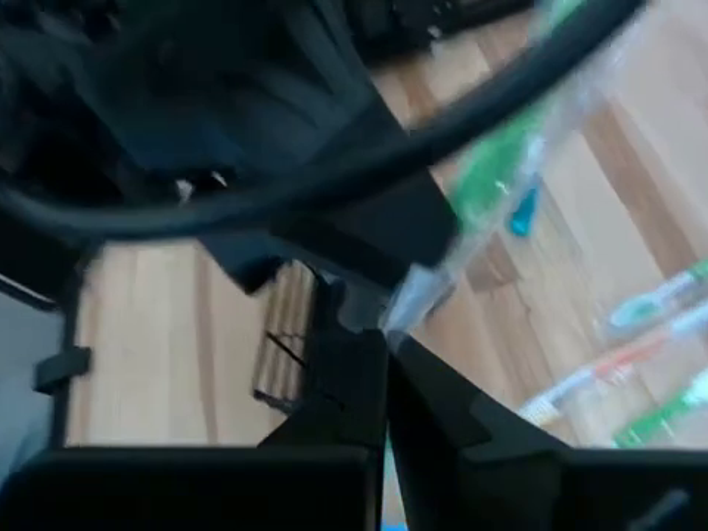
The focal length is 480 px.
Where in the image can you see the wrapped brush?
(503, 162)

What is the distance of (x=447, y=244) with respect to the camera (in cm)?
10.5

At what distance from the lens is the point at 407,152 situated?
3.81 inches

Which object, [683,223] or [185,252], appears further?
[185,252]

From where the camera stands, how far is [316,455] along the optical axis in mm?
35

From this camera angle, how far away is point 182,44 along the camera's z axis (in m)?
0.10

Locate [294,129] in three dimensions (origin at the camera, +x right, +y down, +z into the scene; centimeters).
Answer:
(-1.3, -3.0, 10.5)

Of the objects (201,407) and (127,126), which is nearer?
(127,126)

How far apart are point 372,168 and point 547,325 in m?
0.30

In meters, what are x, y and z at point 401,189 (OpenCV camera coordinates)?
(0.010, -0.016, 0.102)

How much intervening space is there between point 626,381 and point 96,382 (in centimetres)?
42.6

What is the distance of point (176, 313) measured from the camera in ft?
1.43

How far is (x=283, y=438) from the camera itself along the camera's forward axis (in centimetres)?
6.0

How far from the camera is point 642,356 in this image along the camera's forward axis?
326mm

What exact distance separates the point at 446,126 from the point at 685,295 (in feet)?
1.06

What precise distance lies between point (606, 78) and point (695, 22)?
0.10m

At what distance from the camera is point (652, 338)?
1.078 ft

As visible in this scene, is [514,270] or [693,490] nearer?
[693,490]
